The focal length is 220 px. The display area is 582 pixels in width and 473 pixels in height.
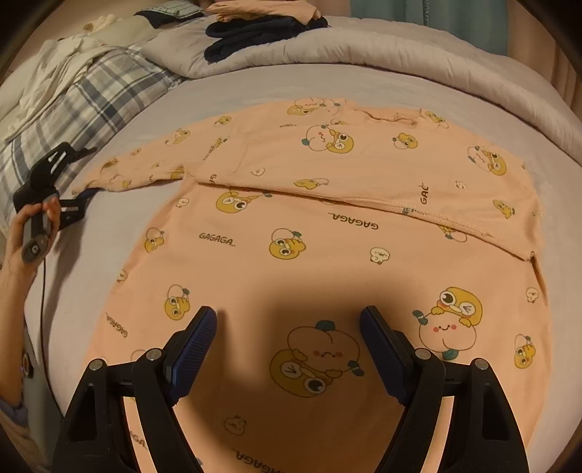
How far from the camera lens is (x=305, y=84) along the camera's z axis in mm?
292

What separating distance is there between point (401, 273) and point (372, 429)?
0.285 feet

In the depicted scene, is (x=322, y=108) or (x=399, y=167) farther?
(x=322, y=108)

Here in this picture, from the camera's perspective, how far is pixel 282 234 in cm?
14.6

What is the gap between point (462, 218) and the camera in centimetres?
12.3

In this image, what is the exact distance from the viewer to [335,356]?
10.2 centimetres

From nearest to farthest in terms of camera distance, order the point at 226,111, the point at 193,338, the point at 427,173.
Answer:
1. the point at 193,338
2. the point at 427,173
3. the point at 226,111

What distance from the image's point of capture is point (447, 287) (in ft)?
0.35

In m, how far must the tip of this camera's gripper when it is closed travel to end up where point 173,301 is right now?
0.08

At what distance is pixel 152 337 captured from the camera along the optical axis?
0.12 meters

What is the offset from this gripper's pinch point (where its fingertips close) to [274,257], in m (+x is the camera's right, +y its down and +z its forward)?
(-0.010, -0.032, 0.008)

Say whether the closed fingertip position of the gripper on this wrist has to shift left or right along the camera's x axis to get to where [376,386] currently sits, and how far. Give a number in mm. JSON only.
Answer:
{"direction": "right", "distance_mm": 42}

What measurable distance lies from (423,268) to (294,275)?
0.08 meters

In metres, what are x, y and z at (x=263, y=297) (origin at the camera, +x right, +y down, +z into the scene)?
(-0.015, 0.027, 0.125)

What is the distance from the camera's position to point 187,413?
9.4 centimetres

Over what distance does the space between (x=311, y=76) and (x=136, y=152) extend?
32.8cm

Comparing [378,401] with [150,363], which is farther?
[378,401]

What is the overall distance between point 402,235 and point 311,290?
67 mm

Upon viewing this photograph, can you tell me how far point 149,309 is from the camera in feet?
0.44

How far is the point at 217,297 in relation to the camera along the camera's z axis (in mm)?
130

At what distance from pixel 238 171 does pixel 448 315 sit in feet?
0.61

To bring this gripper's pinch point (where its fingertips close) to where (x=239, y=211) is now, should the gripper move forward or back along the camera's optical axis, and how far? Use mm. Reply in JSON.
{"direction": "forward", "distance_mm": 36}

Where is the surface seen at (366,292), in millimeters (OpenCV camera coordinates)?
(42, 23, 116)

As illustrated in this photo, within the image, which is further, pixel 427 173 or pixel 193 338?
pixel 427 173

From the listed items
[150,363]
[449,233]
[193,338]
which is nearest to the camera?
[150,363]

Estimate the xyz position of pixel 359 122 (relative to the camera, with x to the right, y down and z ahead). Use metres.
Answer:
(0.073, -0.132, 0.199)
